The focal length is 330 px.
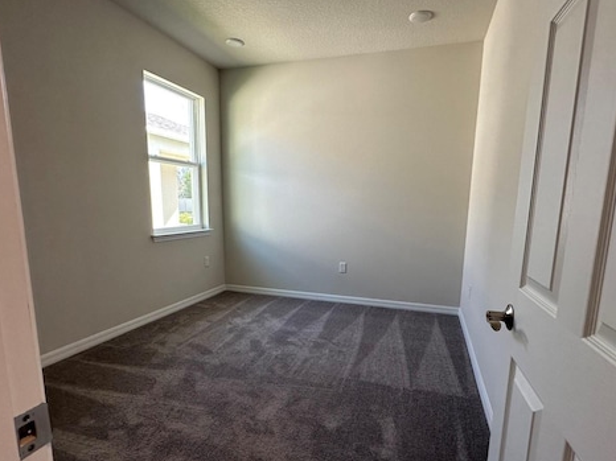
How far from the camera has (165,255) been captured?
3.51m

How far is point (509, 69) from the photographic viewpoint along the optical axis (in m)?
2.02

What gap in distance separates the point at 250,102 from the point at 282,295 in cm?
236

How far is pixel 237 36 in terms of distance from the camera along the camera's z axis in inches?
133

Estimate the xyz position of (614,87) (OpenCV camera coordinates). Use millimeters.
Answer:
(456, -209, 500)

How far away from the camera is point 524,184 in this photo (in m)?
0.86

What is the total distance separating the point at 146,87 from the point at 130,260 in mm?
1638

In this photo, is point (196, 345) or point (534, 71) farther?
point (196, 345)

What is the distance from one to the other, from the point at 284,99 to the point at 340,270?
2073 mm

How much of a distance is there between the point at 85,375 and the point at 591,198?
9.28 feet

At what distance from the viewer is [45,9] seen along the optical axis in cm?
247

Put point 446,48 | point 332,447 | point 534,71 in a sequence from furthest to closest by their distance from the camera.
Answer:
point 446,48
point 332,447
point 534,71

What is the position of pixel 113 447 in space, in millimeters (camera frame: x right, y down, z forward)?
(-954, 1072, 1589)

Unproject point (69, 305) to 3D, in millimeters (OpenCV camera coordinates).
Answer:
(-1817, 592, 2583)

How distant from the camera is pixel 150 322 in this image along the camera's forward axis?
3247mm

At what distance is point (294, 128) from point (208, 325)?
2375 millimetres

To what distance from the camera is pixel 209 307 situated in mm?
3761

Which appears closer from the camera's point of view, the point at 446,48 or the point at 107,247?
the point at 107,247

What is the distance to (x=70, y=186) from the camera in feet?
8.55

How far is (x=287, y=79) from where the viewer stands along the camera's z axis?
3968 mm

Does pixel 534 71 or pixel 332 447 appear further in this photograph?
pixel 332 447

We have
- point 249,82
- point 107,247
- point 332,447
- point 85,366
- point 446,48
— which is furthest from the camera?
point 249,82

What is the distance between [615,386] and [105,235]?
10.6ft
